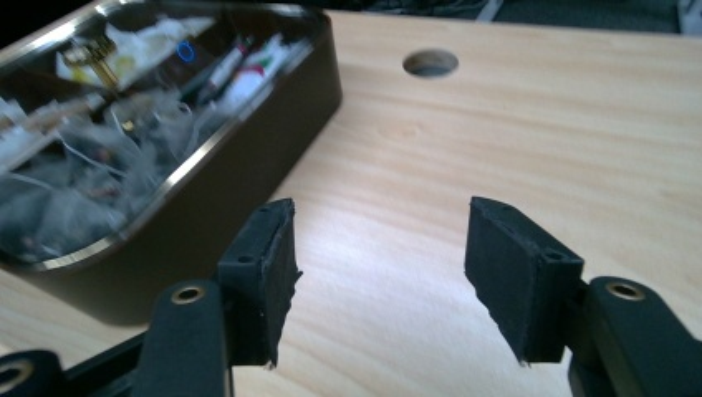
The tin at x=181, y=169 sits 177 millimetres from the camera.
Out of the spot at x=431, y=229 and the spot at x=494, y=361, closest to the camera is the spot at x=494, y=361.
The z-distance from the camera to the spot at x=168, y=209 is 169 millimetres.
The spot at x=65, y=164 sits 217 millimetres from the camera.
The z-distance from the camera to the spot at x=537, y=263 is 69 millimetres.
